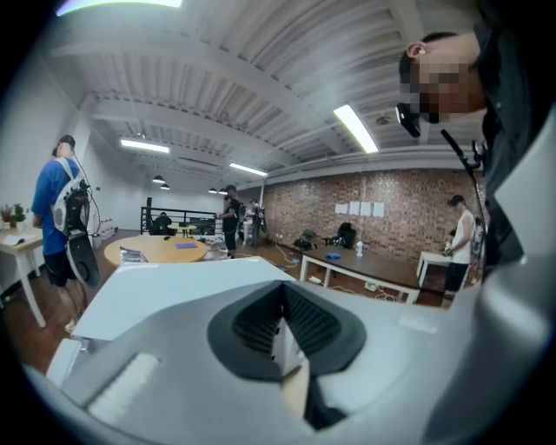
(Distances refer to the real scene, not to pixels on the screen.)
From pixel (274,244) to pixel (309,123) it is 3.51 m.
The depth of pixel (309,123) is 1.74 m.
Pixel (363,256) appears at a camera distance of 1.34 m.
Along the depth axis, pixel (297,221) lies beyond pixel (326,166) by 0.65 m.
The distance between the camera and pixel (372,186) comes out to 2.37 m.
